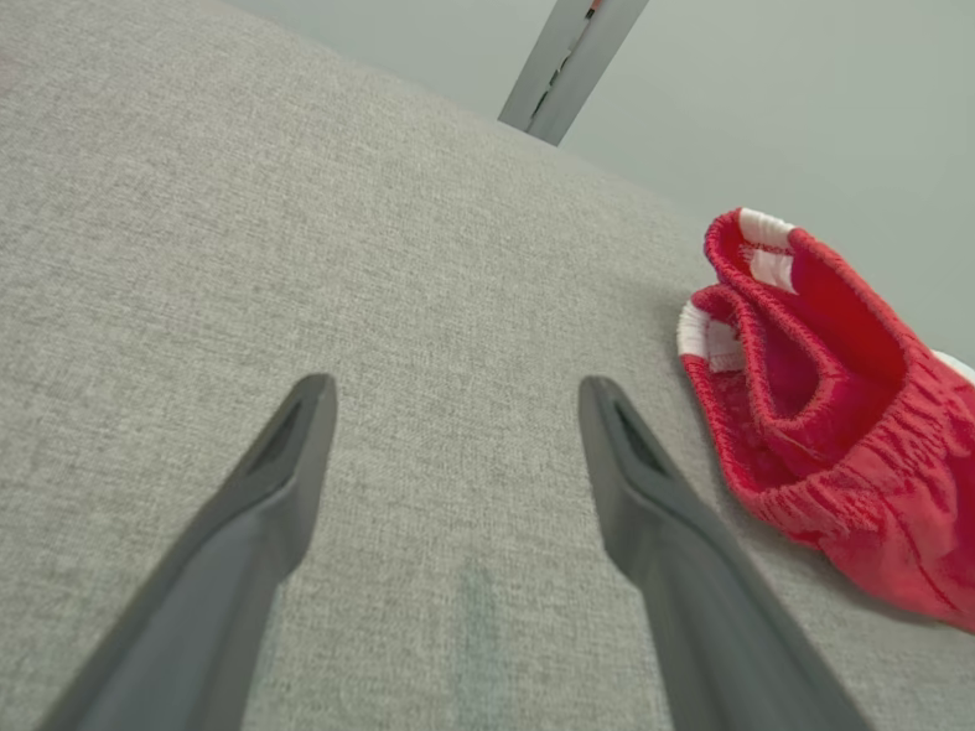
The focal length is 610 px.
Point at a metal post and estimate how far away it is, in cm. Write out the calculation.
Location: (587, 24)
Opposite edges: (555, 5), (620, 44)
Apparent span = √((620 - 555)² + (44 - 5)²) = 76 px
Physical span ≈ 7.4 cm
Distance from the camera = focal length × physical span / apparent span = 610 × 7.4 / 76 = 59.4 cm
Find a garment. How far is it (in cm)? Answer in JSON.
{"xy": [948, 517], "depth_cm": 16.9}
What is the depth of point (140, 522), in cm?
11.9
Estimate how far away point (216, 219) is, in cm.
17.9
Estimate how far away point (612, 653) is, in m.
0.143
